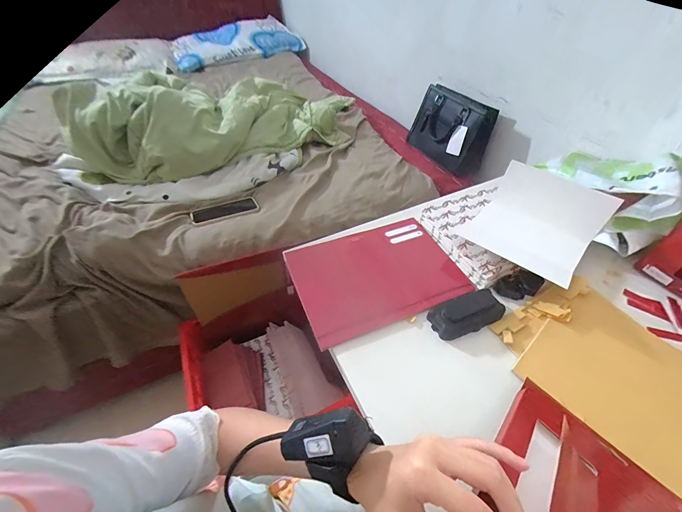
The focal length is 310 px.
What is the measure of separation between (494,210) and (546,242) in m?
0.11

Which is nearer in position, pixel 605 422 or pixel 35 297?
pixel 605 422

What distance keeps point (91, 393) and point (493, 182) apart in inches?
42.03

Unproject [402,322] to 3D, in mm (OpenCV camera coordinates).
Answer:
(90, 96, 441)

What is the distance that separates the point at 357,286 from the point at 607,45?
74.7 cm

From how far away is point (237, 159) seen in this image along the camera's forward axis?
2.911 ft

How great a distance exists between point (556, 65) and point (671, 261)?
0.55 m

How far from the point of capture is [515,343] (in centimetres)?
42.0

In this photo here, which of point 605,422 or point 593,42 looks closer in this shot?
point 605,422

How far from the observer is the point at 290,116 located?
1046 mm

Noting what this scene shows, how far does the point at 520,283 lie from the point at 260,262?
0.51 m

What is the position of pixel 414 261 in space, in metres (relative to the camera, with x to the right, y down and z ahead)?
(0.132, 0.011, 0.547)

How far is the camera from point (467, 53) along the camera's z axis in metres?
0.96

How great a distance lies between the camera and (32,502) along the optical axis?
177mm

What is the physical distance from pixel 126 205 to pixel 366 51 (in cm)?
119.0

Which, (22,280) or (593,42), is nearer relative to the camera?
(22,280)

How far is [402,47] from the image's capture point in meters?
1.19

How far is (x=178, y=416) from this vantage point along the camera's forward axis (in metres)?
0.33

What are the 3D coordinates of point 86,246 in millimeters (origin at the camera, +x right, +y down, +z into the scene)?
(-512, -19, 614)

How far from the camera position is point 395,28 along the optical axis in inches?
47.34

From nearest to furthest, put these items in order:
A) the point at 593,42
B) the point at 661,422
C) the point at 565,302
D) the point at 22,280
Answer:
the point at 661,422 < the point at 565,302 < the point at 22,280 < the point at 593,42

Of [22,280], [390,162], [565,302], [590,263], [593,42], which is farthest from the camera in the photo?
[390,162]

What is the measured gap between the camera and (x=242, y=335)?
0.84 metres
